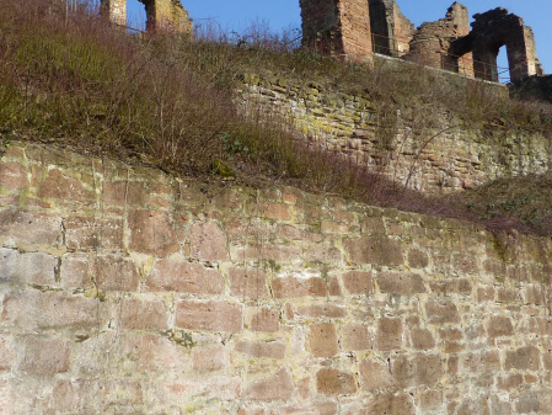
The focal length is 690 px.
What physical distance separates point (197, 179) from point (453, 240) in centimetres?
272

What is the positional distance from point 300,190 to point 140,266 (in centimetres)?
152

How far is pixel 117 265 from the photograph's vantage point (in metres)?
4.30

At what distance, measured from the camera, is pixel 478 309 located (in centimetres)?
650

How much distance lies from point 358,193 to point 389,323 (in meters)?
1.16

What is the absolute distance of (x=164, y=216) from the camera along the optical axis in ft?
14.9

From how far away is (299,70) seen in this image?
11005mm

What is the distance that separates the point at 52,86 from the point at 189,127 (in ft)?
3.40

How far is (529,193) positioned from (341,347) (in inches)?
270

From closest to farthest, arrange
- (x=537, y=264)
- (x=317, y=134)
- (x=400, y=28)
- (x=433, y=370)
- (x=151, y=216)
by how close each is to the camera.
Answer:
(x=151, y=216) < (x=433, y=370) < (x=537, y=264) < (x=317, y=134) < (x=400, y=28)

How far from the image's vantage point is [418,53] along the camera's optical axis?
22.4m

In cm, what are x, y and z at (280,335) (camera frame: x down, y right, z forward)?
(90, 3, 499)

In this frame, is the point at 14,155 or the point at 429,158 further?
the point at 429,158

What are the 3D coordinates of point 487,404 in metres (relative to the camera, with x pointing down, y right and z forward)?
(1.74, 1.87, 6.38)

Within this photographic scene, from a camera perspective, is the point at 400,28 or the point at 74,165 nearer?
the point at 74,165

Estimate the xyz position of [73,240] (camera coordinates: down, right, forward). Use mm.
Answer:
(200, -1226, 4141)

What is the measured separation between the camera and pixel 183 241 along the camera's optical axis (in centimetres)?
462

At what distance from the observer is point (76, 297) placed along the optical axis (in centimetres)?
411

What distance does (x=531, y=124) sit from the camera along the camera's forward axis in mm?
13551

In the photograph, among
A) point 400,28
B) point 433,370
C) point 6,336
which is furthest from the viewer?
point 400,28

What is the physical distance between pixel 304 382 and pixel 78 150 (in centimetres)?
228

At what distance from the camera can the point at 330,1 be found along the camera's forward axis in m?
14.2

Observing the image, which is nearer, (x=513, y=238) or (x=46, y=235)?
(x=46, y=235)
